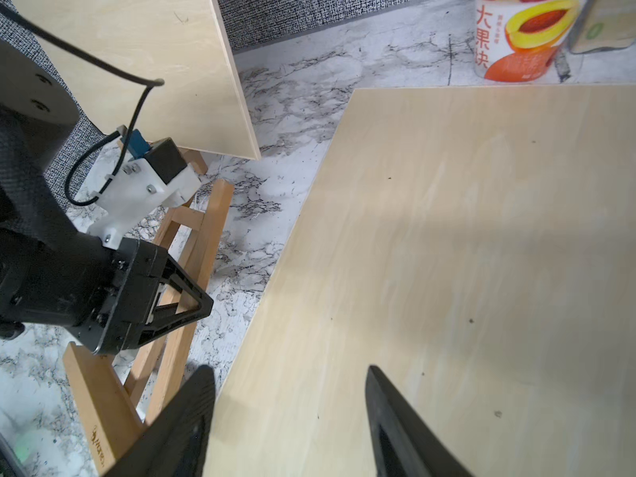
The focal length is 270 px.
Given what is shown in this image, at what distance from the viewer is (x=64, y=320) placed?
13.8 cm

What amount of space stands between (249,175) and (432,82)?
26.3cm

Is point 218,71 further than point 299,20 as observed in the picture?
No

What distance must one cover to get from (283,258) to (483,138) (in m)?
0.24

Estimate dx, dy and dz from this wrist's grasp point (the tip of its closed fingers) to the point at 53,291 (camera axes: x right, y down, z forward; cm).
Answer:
(-13.6, -2.1, 3.6)

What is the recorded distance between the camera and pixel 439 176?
28.7 cm

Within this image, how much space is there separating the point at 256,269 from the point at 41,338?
0.42m

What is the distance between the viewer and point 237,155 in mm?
332

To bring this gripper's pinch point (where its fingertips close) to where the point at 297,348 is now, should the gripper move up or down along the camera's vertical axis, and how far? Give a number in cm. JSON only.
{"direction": "down", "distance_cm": 5.3}

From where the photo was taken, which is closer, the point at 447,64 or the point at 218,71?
the point at 218,71

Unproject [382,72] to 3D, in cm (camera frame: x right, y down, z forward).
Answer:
(8.6, -21.4, 37.6)

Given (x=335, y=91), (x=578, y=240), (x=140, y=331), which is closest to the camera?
(x=140, y=331)

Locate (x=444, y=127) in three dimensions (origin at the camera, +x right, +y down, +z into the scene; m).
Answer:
(0.136, -0.114, 0.307)

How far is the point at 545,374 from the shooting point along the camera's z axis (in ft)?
0.68

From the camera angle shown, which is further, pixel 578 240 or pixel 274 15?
pixel 274 15

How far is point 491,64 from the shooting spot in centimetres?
29.4

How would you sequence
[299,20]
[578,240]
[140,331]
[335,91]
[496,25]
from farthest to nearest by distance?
[299,20] → [335,91] → [496,25] → [578,240] → [140,331]

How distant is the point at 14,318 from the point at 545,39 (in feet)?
1.40

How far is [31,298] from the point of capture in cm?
12.4

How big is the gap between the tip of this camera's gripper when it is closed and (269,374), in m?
0.19

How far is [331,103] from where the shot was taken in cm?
38.9

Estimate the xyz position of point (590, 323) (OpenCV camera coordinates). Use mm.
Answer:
(187, 55, 209)

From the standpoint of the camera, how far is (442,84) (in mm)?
335

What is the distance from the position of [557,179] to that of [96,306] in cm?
36.3

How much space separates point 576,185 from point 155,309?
0.34m

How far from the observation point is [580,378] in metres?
0.20

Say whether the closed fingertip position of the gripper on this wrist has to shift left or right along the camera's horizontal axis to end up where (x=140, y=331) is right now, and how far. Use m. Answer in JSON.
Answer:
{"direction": "left", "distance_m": 0.103}
